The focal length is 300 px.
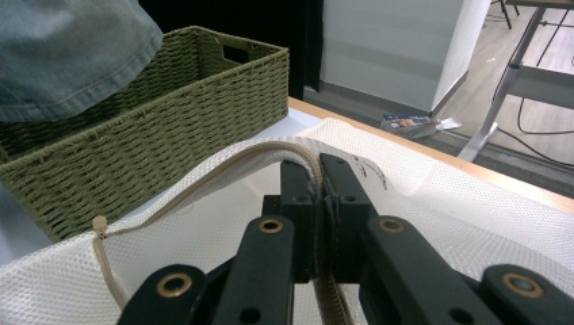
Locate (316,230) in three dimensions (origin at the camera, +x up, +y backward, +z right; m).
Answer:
(-0.020, -0.084, 0.008)

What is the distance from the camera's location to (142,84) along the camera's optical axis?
21.95 inches

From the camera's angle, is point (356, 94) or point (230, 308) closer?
point (230, 308)

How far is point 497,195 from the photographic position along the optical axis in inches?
13.55

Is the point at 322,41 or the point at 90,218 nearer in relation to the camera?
the point at 90,218

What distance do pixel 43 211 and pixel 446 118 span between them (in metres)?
1.805

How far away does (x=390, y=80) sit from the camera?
1637 mm

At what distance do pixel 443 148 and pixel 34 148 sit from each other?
5.041 feet

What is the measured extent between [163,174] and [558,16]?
10.272 ft

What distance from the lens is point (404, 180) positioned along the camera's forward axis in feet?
1.232

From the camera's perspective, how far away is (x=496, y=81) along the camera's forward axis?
1.996m

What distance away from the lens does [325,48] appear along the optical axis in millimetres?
1779

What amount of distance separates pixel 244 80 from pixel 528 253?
0.384 metres

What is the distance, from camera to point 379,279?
0.067m

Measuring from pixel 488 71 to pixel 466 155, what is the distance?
1.162 metres

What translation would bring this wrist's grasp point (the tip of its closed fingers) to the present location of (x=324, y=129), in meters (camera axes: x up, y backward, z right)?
(0.058, -0.350, 0.050)

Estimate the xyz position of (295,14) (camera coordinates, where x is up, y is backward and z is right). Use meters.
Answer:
(0.636, -1.262, 0.040)

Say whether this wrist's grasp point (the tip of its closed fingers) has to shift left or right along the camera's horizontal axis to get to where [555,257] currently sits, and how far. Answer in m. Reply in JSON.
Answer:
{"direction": "right", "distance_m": 0.255}

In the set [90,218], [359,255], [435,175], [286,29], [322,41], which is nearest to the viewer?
[359,255]

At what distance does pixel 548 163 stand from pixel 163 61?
1701 millimetres

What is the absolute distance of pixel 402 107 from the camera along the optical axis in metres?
1.669

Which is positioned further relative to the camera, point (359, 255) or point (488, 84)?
point (488, 84)

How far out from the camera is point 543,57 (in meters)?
2.104

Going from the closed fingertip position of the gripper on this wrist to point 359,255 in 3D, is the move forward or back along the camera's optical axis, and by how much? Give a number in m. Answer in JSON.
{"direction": "back", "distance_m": 0.035}

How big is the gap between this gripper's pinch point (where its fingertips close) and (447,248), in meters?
0.242

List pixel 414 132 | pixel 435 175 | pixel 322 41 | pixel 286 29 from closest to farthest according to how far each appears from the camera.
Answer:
pixel 435 175, pixel 286 29, pixel 414 132, pixel 322 41

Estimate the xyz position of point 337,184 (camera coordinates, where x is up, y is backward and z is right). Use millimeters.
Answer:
(-7, -86, 15)
